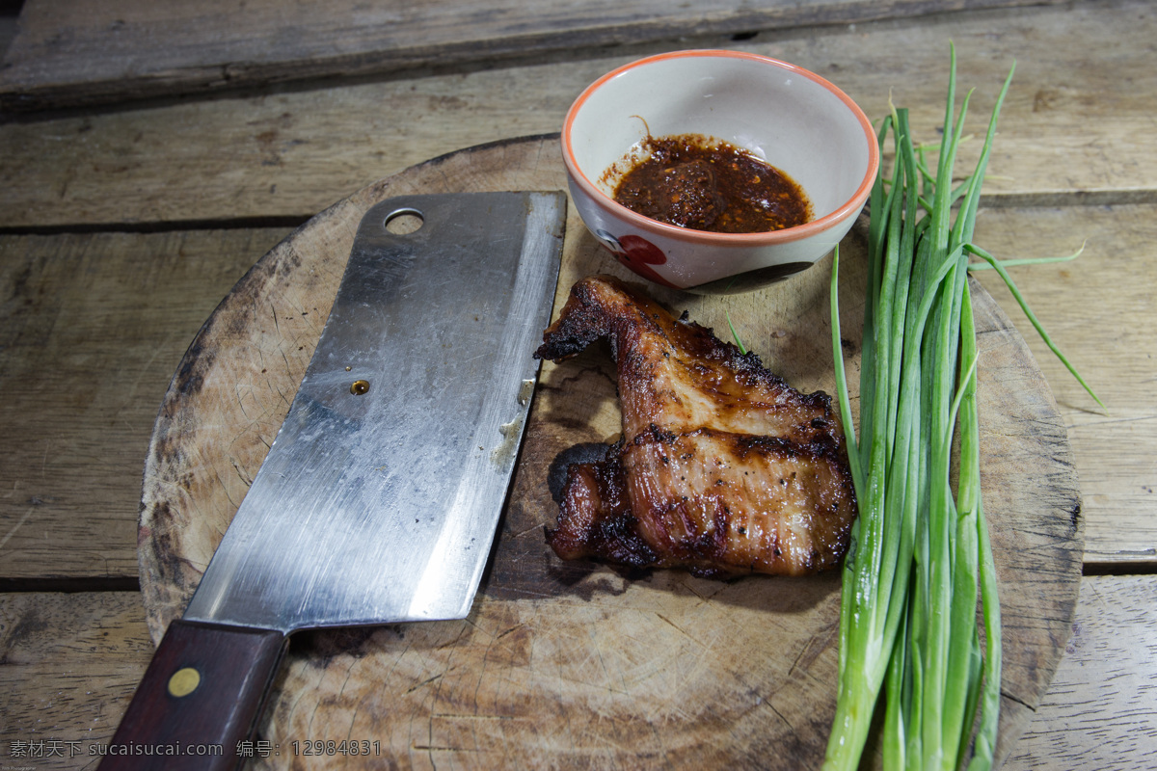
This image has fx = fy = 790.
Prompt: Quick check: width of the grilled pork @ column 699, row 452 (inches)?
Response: 3.5 in.

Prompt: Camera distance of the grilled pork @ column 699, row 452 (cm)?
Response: 27.4 cm.

